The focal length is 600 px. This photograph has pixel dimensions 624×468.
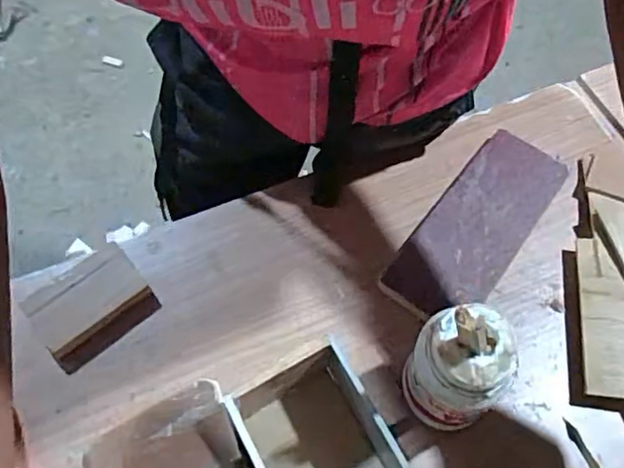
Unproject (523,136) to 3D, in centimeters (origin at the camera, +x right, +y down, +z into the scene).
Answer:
(24.3, -11.2, 66.7)

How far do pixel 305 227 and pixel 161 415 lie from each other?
0.747 ft

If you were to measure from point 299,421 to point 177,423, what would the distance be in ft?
0.334

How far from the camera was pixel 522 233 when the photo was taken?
603mm

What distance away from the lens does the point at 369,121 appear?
1.839 ft

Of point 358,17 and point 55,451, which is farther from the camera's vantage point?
point 55,451

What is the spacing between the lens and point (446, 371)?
1.403 ft

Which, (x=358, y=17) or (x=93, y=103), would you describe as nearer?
(x=358, y=17)

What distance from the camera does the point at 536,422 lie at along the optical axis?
53.0cm

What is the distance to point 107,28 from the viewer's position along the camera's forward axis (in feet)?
5.841

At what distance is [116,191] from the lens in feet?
5.157

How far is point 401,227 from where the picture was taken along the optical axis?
61.4cm

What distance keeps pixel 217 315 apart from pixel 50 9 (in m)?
1.479

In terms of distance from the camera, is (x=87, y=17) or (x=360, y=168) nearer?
(x=360, y=168)

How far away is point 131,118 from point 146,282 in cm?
121.2

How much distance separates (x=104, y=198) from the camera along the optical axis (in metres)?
1.551

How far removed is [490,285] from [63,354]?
1.330ft

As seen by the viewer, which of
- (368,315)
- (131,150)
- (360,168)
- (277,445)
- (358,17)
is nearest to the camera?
(358,17)

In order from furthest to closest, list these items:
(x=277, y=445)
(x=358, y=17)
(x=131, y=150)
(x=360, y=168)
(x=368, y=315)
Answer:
(x=131, y=150) > (x=360, y=168) > (x=368, y=315) > (x=277, y=445) > (x=358, y=17)

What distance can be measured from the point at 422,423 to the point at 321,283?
0.161 m

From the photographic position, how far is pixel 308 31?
366 mm

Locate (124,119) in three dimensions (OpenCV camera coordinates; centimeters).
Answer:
(-51.5, -31.9, 167.6)

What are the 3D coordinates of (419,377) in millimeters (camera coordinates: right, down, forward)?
(85, 112, 467)
